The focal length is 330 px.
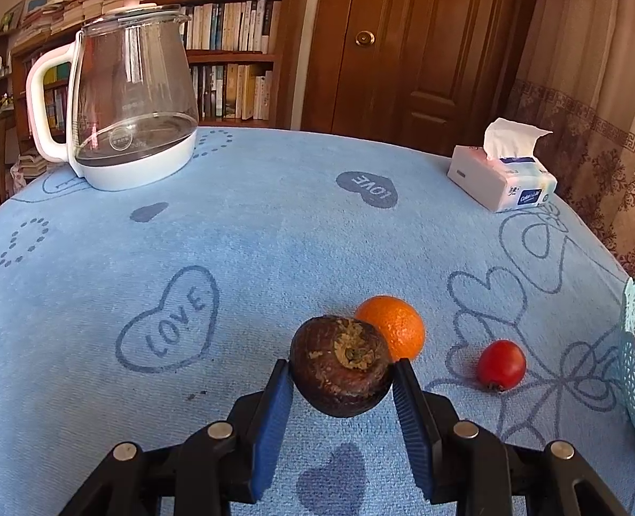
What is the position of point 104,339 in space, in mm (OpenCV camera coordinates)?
(-126, 45, 160)

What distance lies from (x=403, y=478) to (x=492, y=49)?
1.42 metres

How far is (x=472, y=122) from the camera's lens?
1163mm

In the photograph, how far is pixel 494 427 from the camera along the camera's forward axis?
0.463 ft

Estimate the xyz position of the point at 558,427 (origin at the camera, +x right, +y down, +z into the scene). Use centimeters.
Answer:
(14.2, 9.8, 13.7)

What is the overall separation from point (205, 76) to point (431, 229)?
1168mm

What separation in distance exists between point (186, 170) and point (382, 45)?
1105 millimetres

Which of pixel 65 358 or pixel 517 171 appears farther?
pixel 517 171

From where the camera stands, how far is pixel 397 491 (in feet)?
0.38

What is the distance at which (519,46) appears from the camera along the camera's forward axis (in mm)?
930

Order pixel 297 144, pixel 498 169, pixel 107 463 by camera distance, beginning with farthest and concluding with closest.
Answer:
pixel 297 144
pixel 498 169
pixel 107 463

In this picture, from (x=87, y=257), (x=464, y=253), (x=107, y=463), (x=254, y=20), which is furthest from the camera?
(x=254, y=20)

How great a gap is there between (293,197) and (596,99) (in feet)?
3.28

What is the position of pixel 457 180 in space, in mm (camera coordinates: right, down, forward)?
(172, -99, 374)

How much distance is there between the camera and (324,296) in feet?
0.68

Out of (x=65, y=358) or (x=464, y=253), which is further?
(x=464, y=253)

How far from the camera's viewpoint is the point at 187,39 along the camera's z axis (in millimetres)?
983

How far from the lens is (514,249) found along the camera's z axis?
27.4cm

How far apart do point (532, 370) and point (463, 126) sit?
50.04 inches

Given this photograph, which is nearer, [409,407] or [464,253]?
[409,407]

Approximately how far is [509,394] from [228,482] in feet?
0.55

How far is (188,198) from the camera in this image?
28.1 centimetres

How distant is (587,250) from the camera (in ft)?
0.98
